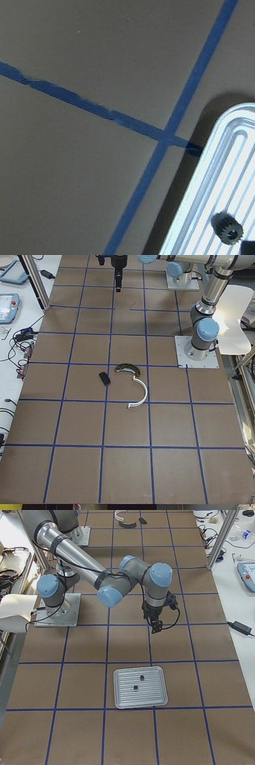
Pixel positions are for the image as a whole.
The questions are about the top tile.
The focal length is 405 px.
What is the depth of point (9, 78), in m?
0.326
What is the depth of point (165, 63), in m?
0.328
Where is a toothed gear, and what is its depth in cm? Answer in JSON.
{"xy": [229, 228], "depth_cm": 34.7}
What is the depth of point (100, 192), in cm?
34.9
